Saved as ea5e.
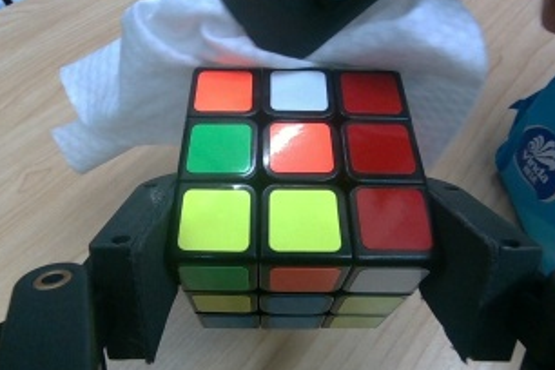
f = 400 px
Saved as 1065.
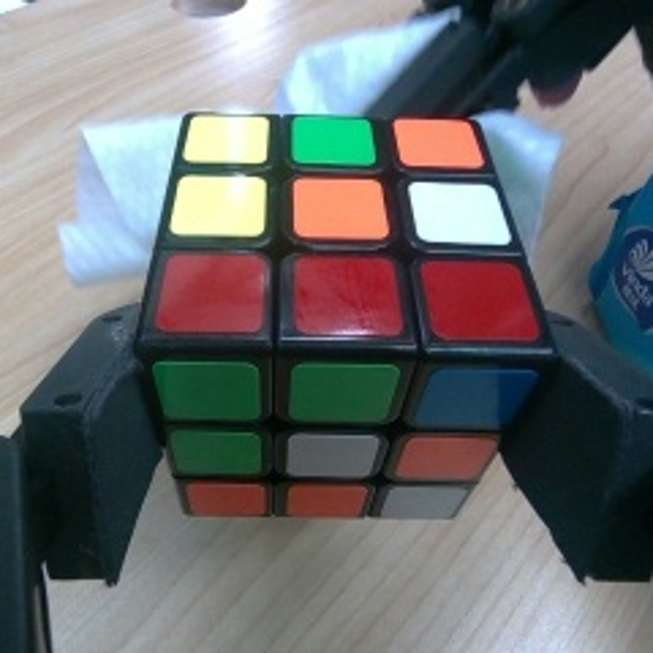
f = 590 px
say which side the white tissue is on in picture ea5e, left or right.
right
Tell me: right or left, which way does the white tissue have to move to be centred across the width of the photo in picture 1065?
right
